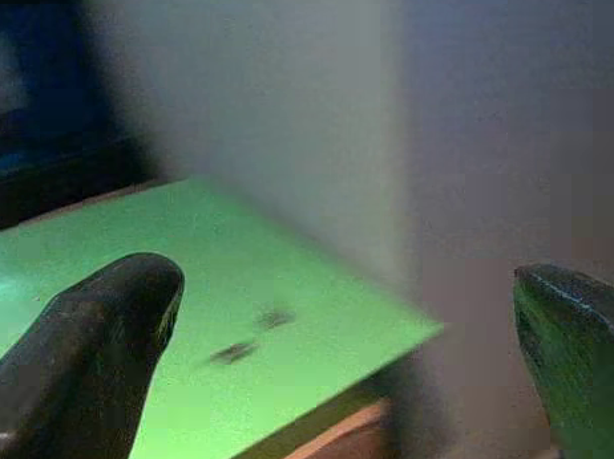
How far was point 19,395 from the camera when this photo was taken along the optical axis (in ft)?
0.197

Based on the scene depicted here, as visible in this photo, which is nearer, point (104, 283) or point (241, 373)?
point (104, 283)

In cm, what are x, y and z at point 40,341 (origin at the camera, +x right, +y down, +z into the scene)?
(-3.4, 1.4, 6.7)

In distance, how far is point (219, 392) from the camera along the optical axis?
44.4 centimetres

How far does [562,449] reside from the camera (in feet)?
0.281

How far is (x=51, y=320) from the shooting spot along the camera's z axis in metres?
0.071

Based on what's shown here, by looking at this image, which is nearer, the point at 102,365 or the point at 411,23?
the point at 102,365

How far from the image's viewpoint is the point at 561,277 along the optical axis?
89 mm

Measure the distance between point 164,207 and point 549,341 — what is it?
74.3cm

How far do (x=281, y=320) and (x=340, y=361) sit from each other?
80mm

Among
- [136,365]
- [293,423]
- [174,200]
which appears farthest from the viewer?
[174,200]

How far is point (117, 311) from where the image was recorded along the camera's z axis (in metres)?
0.077

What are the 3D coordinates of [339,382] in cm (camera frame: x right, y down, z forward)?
(2.6, 12.5, 43.7)

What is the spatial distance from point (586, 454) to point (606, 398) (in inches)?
0.44

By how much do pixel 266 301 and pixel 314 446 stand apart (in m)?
0.162

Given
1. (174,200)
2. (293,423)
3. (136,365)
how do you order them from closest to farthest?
(136,365), (293,423), (174,200)

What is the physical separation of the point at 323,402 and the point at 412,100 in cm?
26.9

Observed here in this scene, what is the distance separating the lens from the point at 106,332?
71 millimetres

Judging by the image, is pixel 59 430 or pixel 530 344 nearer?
pixel 59 430

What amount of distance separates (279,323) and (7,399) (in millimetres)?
452

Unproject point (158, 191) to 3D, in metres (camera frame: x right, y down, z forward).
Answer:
(-0.226, -0.057, 0.821)

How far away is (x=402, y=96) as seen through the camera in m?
0.480

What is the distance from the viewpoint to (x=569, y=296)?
0.083 metres
